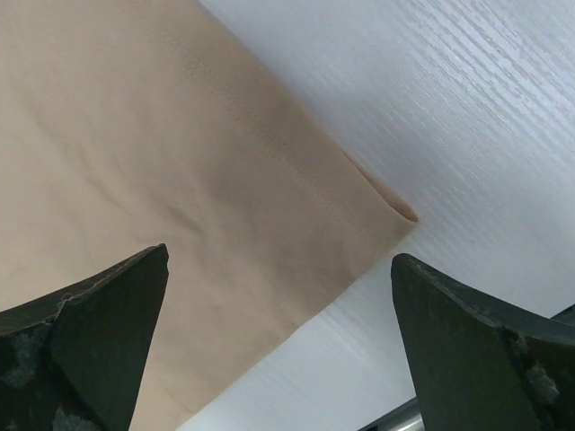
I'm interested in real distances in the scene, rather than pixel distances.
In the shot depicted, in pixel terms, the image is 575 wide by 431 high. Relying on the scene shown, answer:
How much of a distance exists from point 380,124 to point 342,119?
0.048 feet

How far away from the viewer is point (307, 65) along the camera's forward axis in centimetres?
14.9

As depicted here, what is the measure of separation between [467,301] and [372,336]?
0.323 ft

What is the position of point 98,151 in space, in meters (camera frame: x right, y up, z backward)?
(-0.090, 0.031, -0.183)

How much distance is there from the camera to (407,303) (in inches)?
5.15

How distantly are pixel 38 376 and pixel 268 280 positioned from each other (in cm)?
12.2

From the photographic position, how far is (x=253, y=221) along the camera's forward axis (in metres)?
0.178

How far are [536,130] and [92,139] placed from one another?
0.186 meters

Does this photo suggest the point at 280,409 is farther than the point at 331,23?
Yes

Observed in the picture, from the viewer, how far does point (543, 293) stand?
160 mm

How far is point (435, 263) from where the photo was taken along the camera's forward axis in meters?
0.166

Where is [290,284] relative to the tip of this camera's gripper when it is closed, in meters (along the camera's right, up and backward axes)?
(0.005, -0.015, -0.036)

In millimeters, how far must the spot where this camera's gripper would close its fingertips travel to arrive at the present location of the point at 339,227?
35

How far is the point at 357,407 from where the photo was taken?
20.4 centimetres

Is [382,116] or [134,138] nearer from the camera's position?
[382,116]

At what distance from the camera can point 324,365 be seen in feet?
0.652

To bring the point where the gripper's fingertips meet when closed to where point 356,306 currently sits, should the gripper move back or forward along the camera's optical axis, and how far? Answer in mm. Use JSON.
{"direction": "forward", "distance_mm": 33}

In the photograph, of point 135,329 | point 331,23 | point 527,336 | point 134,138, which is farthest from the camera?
point 134,138

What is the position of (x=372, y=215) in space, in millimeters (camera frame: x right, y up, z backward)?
(36, 0, -164)

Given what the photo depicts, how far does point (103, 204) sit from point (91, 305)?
0.374 feet

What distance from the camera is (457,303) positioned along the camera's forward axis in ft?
0.307

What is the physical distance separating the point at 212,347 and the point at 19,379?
0.493ft

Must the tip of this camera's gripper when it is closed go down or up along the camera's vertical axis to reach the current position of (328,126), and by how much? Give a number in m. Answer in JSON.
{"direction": "up", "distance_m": 0.053}

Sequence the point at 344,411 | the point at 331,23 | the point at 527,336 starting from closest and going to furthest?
1. the point at 527,336
2. the point at 331,23
3. the point at 344,411

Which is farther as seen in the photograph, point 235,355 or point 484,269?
point 235,355

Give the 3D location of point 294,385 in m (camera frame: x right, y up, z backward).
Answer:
(0.004, -0.092, -0.209)

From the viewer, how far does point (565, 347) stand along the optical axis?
0.059 m
